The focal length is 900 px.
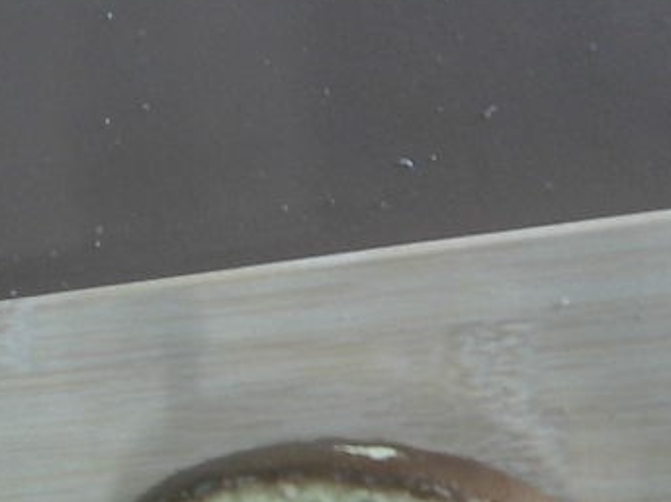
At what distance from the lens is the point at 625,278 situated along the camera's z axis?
179 millimetres

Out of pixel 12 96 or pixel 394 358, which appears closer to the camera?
pixel 394 358

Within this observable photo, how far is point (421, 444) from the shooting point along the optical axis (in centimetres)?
19.2

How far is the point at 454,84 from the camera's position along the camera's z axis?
0.200 meters

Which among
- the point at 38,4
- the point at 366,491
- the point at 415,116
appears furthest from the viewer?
the point at 38,4

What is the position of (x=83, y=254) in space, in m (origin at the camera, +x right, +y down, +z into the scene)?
(-0.063, 0.001, 0.226)

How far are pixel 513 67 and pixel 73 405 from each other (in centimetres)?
12.6

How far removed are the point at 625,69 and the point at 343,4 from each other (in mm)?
64

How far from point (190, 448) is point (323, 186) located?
66 millimetres

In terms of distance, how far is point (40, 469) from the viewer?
21.4cm

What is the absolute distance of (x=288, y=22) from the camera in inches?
8.23

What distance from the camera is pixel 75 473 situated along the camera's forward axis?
0.693ft

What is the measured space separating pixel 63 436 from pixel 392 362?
0.261 feet

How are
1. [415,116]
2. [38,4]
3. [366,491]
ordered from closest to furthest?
[366,491] < [415,116] < [38,4]

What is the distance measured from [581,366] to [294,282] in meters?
0.062

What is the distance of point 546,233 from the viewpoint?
0.182 meters

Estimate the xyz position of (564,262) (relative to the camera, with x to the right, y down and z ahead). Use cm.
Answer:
(4.6, 0.2, 18.2)

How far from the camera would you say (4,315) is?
0.703 ft

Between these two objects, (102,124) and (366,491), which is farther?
(102,124)

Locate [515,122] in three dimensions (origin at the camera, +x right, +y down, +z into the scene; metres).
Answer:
(0.039, -0.028, 0.197)

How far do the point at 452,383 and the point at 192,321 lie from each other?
0.193 ft

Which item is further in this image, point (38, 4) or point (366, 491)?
point (38, 4)

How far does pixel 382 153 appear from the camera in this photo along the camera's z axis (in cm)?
20.5
